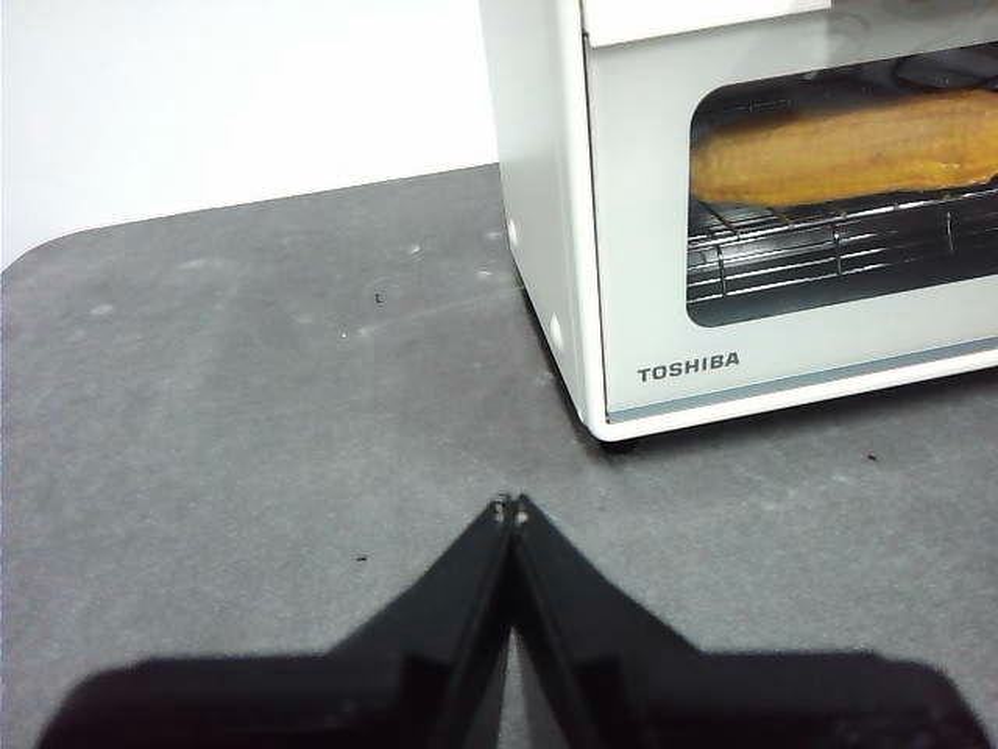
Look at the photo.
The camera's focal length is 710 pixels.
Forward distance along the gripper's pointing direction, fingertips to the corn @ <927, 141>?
Ignoring sideways offset, the corn @ <927, 141> is ahead of the fingertips along the approach axis by 6 in.
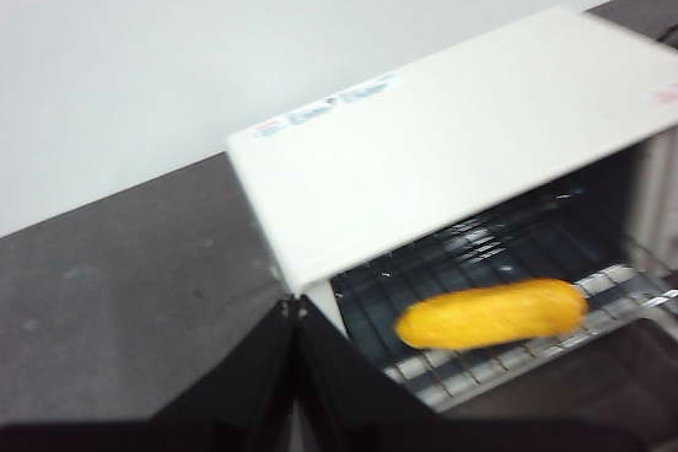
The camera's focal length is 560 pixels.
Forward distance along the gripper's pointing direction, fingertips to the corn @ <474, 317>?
Ignoring sideways offset, the corn @ <474, 317> is ahead of the fingertips along the approach axis by 10 in.
